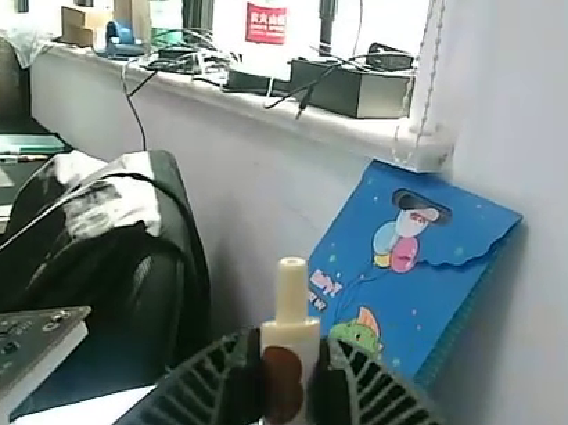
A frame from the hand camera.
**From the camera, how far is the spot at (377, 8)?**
around 864mm

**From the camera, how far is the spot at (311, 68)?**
around 780mm

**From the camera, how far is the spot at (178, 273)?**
around 781mm

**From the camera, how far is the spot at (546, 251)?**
around 488mm

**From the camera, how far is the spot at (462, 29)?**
around 561mm

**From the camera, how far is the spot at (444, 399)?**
around 589mm

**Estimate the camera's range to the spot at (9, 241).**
around 888mm

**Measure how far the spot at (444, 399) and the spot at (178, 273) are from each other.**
around 359mm

